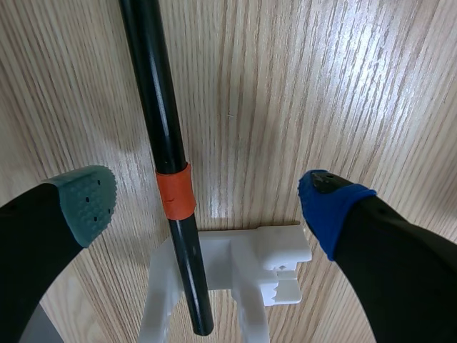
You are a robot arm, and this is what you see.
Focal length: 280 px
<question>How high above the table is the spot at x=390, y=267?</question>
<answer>It's 69 mm up.</answer>
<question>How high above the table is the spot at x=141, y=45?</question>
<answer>It's 23 mm up.</answer>
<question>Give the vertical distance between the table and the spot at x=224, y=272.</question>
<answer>Its height is 20 mm.</answer>
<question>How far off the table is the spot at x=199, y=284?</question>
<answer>Its height is 32 mm.</answer>
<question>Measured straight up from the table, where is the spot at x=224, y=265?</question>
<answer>Its height is 17 mm.</answer>
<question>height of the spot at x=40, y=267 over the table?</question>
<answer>Its height is 57 mm.</answer>
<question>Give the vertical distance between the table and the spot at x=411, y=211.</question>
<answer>Its height is 0 mm.</answer>
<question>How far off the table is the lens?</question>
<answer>The camera is at 113 mm.</answer>
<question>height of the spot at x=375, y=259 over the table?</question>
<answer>Its height is 65 mm.</answer>
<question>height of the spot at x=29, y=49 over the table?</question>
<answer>Its height is 0 mm.</answer>
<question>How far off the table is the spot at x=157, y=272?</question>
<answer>Its height is 22 mm.</answer>
